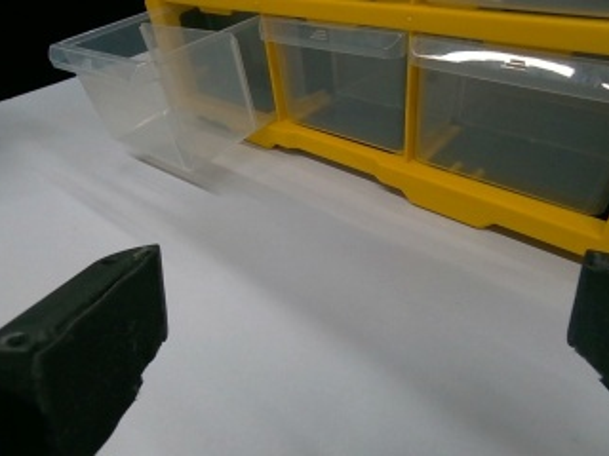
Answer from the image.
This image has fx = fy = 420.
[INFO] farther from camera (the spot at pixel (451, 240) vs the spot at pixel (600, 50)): spot at pixel (451, 240)
